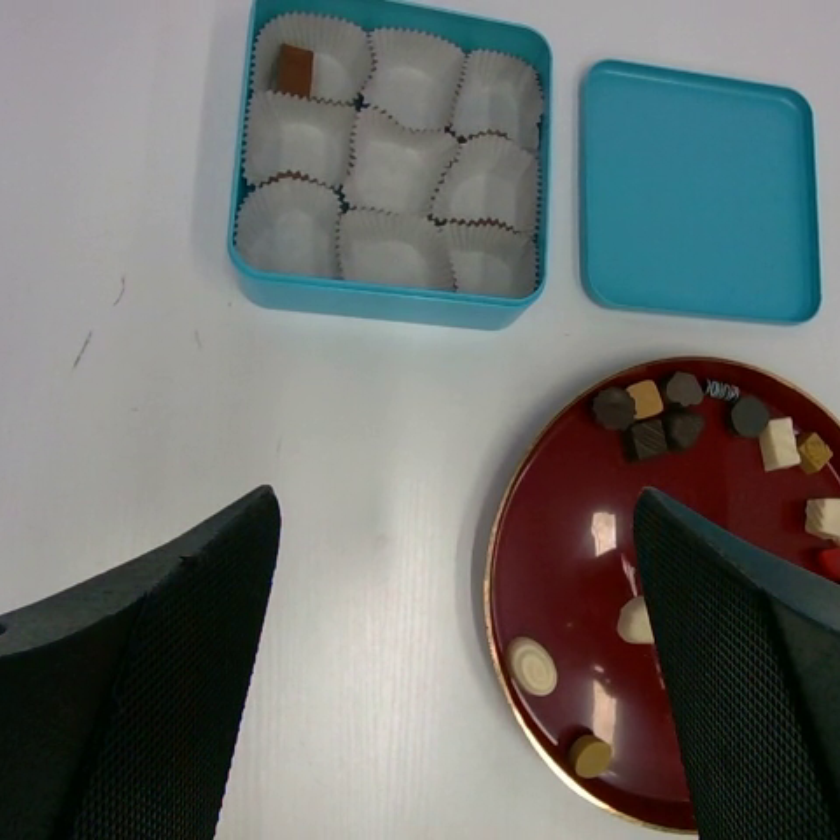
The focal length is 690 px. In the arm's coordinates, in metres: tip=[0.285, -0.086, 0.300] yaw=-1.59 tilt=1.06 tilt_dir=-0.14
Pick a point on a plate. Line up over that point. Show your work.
Plate: at (560, 576)
Spot straight below the gripper: (363, 530)
Error right in the picture: about 0.126 m
Error up in the picture: about -0.030 m
Picture right, in the arm's axes = (cos(yaw), sin(yaw)) = (cos(-1.59), sin(-1.59)) = (-0.019, -1.000)
Picture up, in the arm's axes = (-sin(yaw), cos(yaw)) = (1.000, -0.019)
Move = error right * picture right + error up * picture up = 0.126 * (-0.019, -1.000) + (-0.030) * (1.000, -0.019) = (-0.032, -0.125) m
Target = tip + move = (0.285, -0.086) + (-0.032, -0.125) = (0.253, -0.211) m
Length of the move = sqrt((-0.032)^2 + (-0.125)^2) = 0.129 m
Lined up to begin with (within 0.02 m)? 0.129 >= 0.02, so no
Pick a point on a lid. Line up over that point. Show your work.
Lid: at (700, 223)
Spot straight below the gripper: (363, 530)
Error right in the picture: about 0.239 m
Error up in the picture: about 0.223 m
Picture right, in the arm's axes = (cos(yaw), sin(yaw)) = (cos(-1.59), sin(-1.59)) = (-0.019, -1.000)
Picture up, in the arm's axes = (-sin(yaw), cos(yaw)) = (1.000, -0.019)
Move = error right * picture right + error up * picture up = 0.239 * (-0.019, -1.000) + 0.223 * (1.000, -0.019) = (0.218, -0.243) m
Target = tip + move = (0.285, -0.086) + (0.218, -0.243) = (0.503, -0.329) m
Length of the move = sqrt(0.218^2 + (-0.243)^2) = 0.326 m
Lined up to begin with (within 0.02 m)? 0.326 >= 0.02, so no
